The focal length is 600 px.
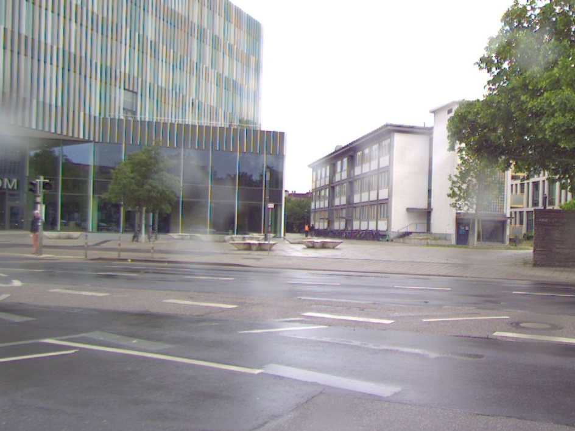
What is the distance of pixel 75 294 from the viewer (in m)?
10.6

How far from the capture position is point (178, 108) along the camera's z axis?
2700 inches

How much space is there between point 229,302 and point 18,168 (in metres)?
63.2

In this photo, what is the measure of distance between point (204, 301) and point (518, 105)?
17.0 meters

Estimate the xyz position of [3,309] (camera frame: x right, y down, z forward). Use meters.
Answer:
(-3.82, 1.25, 9.02)

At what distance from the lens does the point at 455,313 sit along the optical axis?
8.70 meters

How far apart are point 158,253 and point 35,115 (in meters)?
31.7

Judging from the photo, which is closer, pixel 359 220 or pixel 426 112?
pixel 426 112

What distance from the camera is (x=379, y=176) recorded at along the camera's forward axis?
6236 cm

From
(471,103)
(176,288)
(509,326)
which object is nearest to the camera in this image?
(509,326)

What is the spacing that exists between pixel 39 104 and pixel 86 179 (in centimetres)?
740

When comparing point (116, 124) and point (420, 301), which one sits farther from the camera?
point (116, 124)

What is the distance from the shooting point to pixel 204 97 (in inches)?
2874

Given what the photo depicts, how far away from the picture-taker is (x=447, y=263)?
70.9 feet

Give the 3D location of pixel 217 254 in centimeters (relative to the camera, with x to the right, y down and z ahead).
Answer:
(-262, 149, 2422)

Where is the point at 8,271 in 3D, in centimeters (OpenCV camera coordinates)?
(-596, 119, 1439)

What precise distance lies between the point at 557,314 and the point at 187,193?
51.9 metres

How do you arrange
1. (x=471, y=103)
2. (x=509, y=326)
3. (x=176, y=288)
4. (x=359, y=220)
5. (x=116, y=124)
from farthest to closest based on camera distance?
(x=359, y=220), (x=116, y=124), (x=471, y=103), (x=176, y=288), (x=509, y=326)

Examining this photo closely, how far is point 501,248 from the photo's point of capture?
2977 cm

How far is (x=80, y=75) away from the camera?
183 feet

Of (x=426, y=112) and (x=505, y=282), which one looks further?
(x=426, y=112)

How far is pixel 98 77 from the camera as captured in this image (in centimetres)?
5795

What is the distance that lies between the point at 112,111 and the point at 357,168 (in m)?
27.4
